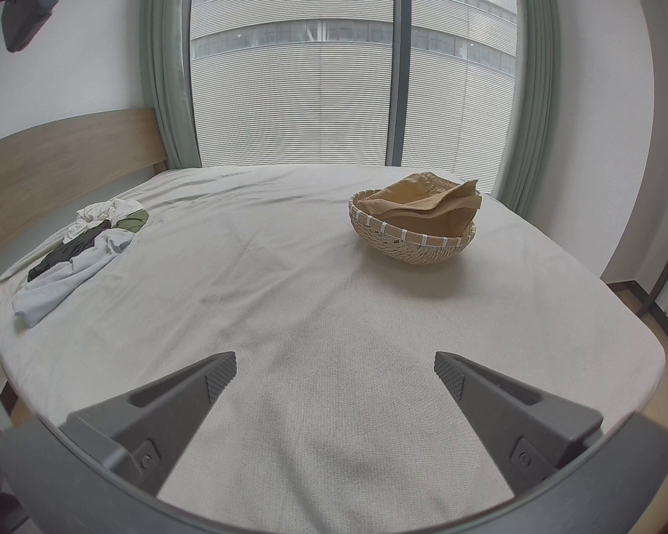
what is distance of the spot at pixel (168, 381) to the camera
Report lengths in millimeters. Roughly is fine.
56 millimeters.
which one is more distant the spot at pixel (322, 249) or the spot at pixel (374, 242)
The spot at pixel (322, 249).
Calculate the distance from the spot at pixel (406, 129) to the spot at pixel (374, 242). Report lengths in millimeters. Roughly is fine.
1181 millimeters.
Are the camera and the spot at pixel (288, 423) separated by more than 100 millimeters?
Yes.
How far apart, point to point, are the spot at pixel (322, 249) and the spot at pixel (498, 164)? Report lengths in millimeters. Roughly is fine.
1572 millimeters.
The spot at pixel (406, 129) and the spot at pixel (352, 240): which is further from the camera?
The spot at pixel (406, 129).
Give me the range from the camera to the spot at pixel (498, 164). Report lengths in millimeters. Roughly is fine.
1198 millimeters.
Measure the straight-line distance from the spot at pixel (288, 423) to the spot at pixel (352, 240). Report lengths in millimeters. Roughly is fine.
367 millimeters.
